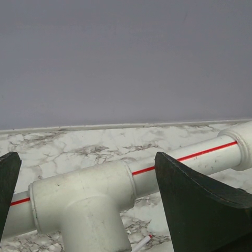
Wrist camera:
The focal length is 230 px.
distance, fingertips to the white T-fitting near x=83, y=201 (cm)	3
